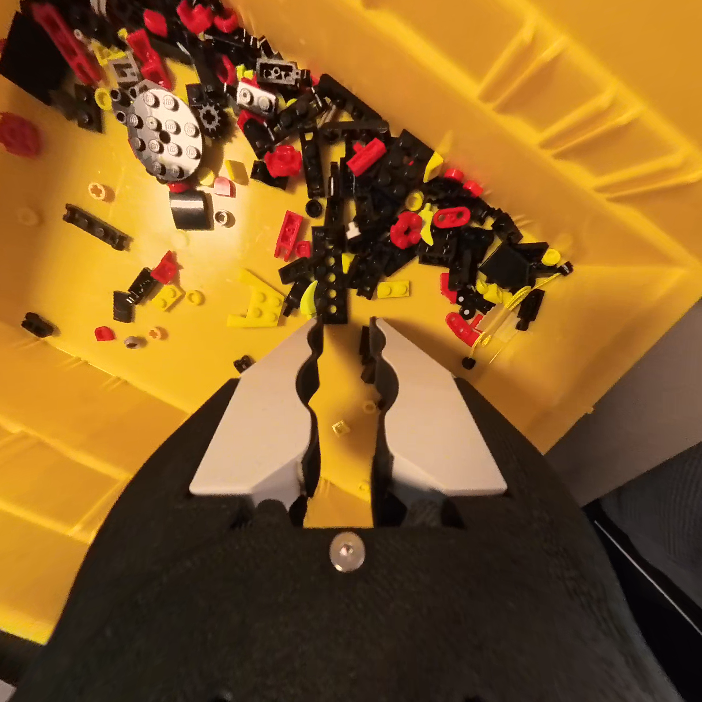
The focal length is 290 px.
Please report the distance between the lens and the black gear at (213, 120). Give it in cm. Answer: 12.8 cm
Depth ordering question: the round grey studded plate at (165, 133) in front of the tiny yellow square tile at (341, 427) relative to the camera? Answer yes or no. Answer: yes
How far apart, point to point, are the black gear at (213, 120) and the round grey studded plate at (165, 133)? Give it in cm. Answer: 2.1 cm
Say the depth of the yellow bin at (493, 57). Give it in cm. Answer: 7.1 cm
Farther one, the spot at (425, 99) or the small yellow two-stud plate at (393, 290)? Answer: the small yellow two-stud plate at (393, 290)
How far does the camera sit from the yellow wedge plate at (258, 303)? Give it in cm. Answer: 15.0 cm
